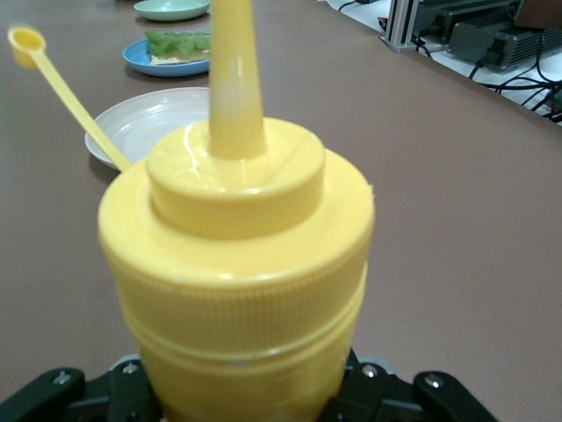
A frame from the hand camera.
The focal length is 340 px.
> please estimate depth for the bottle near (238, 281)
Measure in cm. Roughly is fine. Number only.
7
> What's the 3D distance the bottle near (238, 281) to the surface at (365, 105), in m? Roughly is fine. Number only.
0.46
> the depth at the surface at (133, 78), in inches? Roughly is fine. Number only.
23
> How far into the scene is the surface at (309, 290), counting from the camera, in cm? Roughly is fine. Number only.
7
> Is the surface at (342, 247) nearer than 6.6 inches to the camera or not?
yep
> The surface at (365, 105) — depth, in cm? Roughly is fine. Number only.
48
